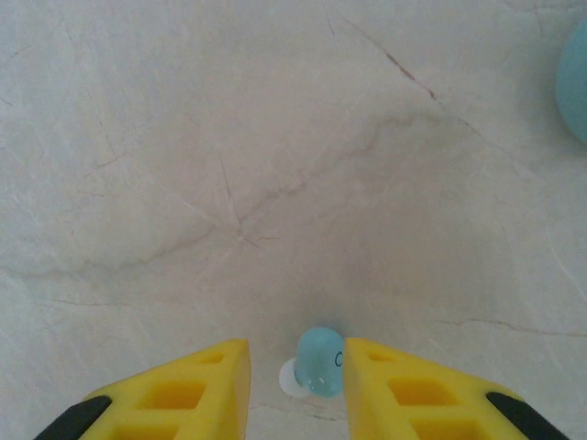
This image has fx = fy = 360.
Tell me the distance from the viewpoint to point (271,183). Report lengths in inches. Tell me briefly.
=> The photo places point (271,183) at a depth of 4.5 inches.
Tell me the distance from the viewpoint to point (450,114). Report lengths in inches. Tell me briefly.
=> The photo places point (450,114) at a depth of 3.7 inches.
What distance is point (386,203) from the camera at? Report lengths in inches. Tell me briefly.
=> The depth of point (386,203) is 4.1 inches.
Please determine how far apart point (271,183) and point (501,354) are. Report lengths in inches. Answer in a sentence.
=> Measured point to point, point (271,183) and point (501,354) are 3.3 inches apart.
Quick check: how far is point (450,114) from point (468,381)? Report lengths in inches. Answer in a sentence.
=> In the real scene, point (450,114) and point (468,381) are separated by 2.6 inches, point to point.
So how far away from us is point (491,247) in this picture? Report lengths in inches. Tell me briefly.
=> Along the camera's viewing axis, point (491,247) is 3.9 inches out.
